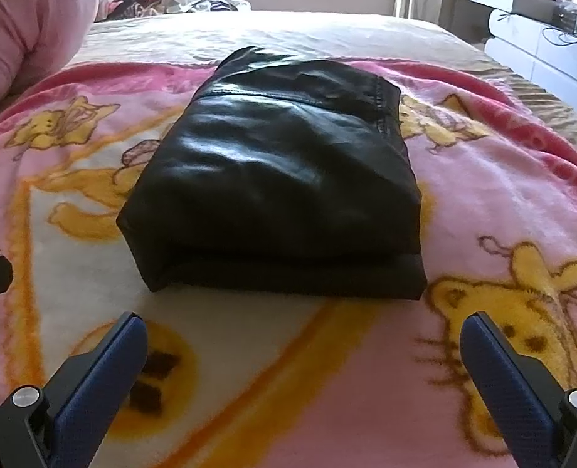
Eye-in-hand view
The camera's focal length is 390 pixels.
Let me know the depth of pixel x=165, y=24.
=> 135 centimetres
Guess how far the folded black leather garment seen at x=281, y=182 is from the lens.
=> 24 centimetres
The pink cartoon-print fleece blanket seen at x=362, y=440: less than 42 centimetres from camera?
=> yes
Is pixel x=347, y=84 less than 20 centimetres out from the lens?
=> no
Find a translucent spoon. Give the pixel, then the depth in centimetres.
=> no translucent spoon visible
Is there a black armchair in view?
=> no
